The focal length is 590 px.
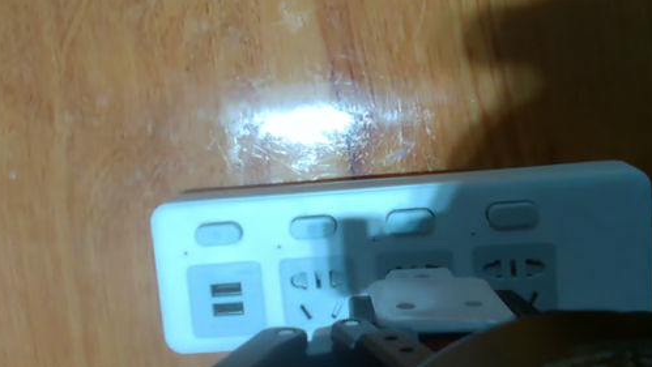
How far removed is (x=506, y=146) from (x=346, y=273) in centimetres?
9.5

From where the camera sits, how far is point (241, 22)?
0.913ft

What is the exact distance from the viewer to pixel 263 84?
281 mm

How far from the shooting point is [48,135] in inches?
11.62

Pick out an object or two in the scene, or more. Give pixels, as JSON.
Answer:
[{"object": "small white plastic bulb holder", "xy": [439, 298]}]

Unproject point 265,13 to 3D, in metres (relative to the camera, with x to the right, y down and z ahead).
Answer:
(-0.028, -0.080, 0.277)

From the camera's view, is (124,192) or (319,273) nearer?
(319,273)

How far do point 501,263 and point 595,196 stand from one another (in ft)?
0.155

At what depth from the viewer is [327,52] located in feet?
0.907

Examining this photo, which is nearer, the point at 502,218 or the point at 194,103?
the point at 502,218

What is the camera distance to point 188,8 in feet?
0.918

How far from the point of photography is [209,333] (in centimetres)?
26.9

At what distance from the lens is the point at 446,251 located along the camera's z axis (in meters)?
0.253

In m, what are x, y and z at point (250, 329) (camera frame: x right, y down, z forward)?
(-0.034, 0.065, 0.266)

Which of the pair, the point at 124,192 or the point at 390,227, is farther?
the point at 124,192

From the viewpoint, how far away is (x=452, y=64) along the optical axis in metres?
0.272

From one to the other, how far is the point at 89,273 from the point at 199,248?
0.256ft

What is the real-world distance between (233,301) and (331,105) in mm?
101
